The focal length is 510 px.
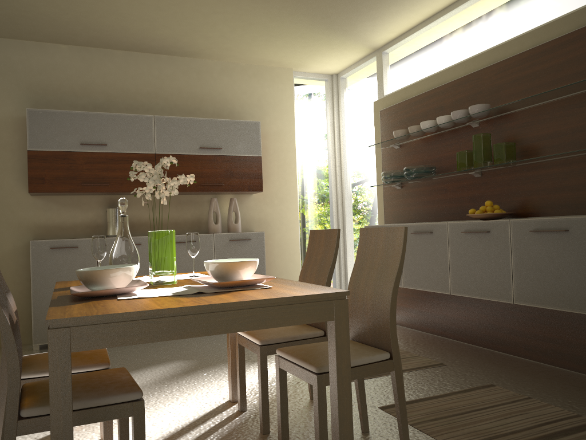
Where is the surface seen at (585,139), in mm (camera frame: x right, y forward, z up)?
(1890, 3277, 519)

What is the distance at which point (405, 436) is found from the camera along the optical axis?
223 centimetres

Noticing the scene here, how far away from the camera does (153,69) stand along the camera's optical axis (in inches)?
218

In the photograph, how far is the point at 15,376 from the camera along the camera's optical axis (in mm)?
1637

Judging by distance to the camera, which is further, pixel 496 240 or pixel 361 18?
pixel 361 18

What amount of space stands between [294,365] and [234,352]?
948 millimetres

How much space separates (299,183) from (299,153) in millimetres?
380

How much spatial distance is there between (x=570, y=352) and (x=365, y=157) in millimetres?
3199

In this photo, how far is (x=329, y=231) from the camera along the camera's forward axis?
2873 mm

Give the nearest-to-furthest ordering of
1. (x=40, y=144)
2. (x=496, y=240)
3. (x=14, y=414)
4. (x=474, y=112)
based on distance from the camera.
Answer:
(x=14, y=414) < (x=496, y=240) < (x=474, y=112) < (x=40, y=144)

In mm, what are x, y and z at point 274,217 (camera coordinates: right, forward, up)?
(-221, 6039, 24)

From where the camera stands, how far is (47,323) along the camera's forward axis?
1.45 meters

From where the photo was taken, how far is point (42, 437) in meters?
2.61

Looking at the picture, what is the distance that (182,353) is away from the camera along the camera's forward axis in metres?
4.36

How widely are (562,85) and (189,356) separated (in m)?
3.48

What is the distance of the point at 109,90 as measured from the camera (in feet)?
17.5

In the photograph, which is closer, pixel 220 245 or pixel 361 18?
pixel 361 18

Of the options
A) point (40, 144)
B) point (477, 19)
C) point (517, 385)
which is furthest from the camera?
point (40, 144)

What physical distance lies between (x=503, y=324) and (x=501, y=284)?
0.60 metres

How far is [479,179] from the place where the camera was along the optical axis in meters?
4.13

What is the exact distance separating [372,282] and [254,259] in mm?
606

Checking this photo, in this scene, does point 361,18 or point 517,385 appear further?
point 361,18

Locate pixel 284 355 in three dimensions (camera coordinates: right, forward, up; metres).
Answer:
(-0.04, 2.28, -0.61)
